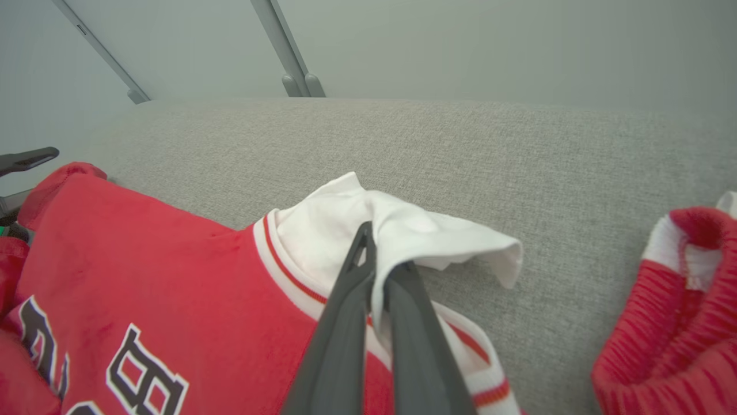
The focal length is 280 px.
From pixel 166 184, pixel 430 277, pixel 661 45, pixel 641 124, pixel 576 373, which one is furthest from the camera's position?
pixel 661 45

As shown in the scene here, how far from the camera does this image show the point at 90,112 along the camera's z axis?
1.016m

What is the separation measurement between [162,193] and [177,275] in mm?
110

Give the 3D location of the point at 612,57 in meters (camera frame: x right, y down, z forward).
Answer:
(0.324, -0.198, 0.365)

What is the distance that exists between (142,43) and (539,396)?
48.07 inches

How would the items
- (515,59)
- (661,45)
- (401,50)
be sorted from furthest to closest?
(401,50) → (515,59) → (661,45)

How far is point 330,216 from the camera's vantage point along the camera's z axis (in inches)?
5.01

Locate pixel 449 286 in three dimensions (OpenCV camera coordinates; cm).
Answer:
(3.6, 3.6, 12.7)

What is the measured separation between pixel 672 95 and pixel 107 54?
62.03 inches

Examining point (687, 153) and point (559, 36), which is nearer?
point (687, 153)

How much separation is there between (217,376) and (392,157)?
0.153 m

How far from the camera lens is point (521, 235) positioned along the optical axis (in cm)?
13.4

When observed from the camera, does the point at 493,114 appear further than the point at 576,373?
Yes

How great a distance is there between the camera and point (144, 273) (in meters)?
0.172

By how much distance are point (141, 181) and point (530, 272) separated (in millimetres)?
329

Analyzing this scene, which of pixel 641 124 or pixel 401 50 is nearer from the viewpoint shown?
pixel 641 124

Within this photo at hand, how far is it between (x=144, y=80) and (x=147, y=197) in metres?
1.145

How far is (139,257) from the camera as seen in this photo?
0.182m

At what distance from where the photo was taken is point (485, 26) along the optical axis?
0.413 meters

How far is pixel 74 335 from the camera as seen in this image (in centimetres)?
14.7

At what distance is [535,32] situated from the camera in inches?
15.29

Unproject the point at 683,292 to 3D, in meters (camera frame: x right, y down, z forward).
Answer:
(0.114, 0.031, 0.098)

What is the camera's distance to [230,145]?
0.266 metres
